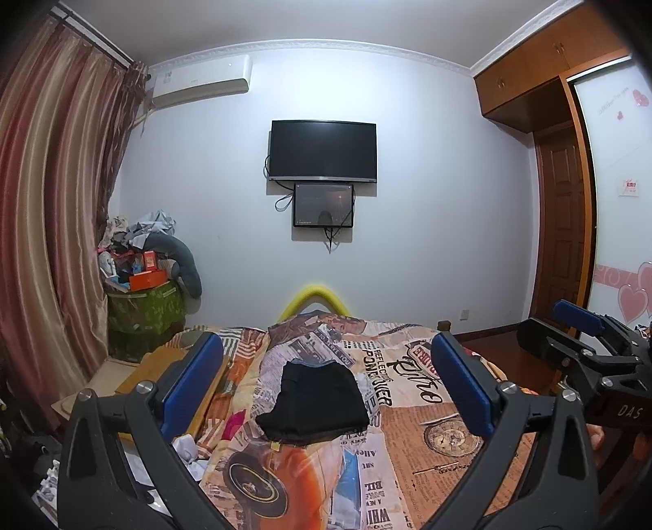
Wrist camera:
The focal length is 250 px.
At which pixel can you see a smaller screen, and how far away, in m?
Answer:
(323, 205), 1.61 meters
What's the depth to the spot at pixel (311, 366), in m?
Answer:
0.76 meters
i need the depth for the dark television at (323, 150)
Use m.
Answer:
1.56 meters
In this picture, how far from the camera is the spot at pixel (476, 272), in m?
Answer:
1.86 meters
